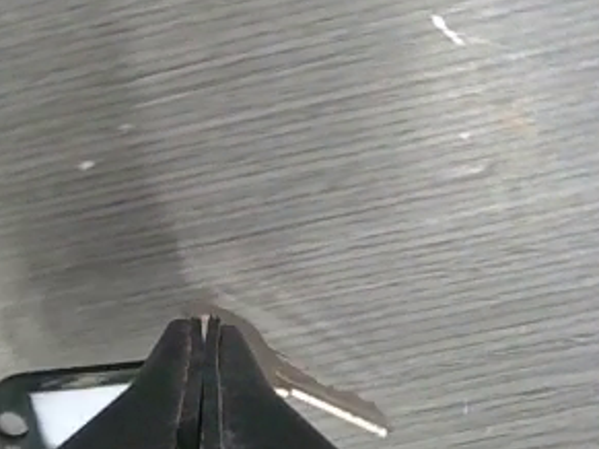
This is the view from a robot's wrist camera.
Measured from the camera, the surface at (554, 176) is 18 cm away.
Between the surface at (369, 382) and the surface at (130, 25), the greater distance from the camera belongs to the surface at (369, 382).
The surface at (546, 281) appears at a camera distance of 19 cm.
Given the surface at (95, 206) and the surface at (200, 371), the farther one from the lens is the surface at (95, 206).
